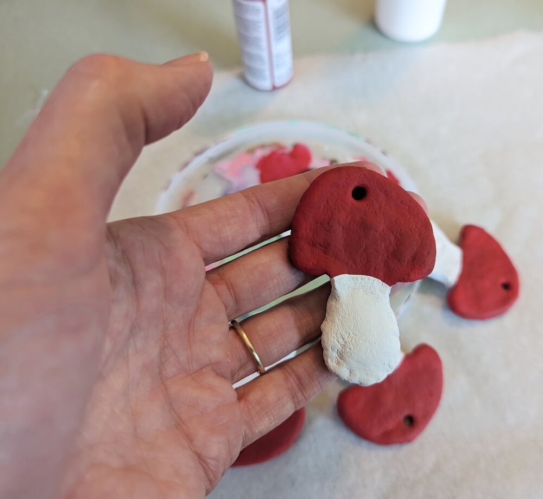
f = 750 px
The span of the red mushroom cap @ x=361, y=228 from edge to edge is 46 mm.
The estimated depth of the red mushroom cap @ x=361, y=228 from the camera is 236 mm.
